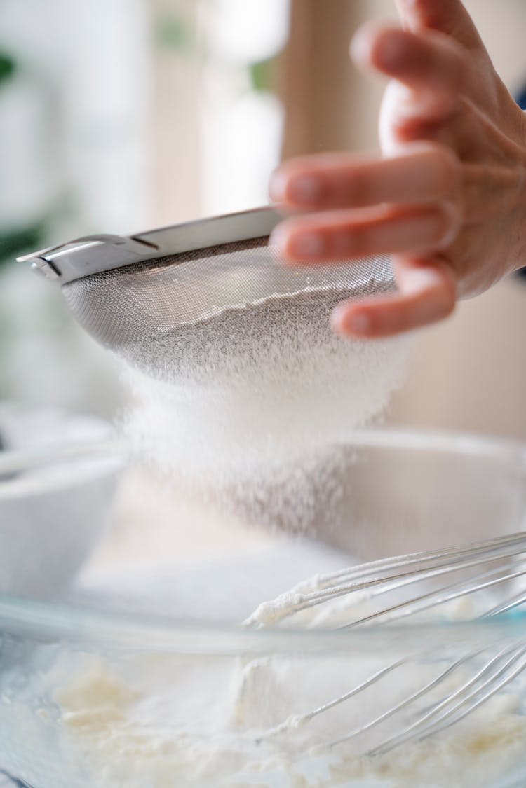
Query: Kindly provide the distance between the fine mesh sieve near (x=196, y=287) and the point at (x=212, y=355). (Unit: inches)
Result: 1.2
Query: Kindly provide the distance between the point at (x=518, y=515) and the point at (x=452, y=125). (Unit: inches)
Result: 11.6
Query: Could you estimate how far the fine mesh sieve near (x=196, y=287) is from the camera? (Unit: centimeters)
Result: 49.4
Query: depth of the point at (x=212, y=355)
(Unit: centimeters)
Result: 50.0
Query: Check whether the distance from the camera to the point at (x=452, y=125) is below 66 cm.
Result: Yep
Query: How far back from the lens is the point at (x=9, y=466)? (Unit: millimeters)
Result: 625
